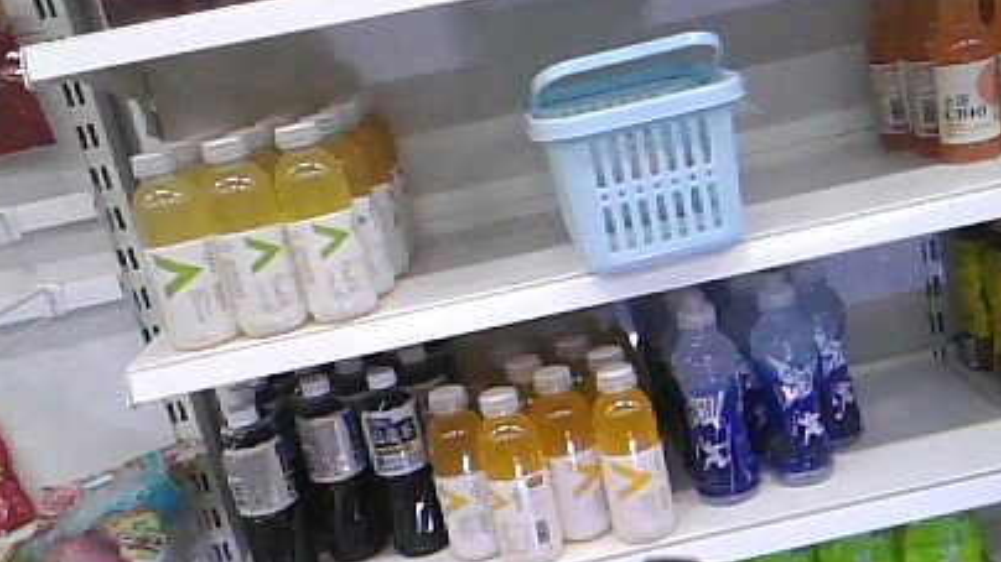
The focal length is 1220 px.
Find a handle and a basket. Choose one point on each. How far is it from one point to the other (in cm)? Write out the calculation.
Handle: at (704, 43), depth ≈ 108.9 cm
Basket: at (633, 125), depth ≈ 106.9 cm
Offset in the image plane ≈ 9.9 cm
Depth offset = 108.9 − 106.9 = 2.0 cm
Distance = √(offset in the image plane² + depth offset²) = √(9.9² + 2.0²) = 10.1 cm
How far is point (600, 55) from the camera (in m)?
1.077
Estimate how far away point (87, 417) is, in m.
1.490
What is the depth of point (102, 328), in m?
1.457
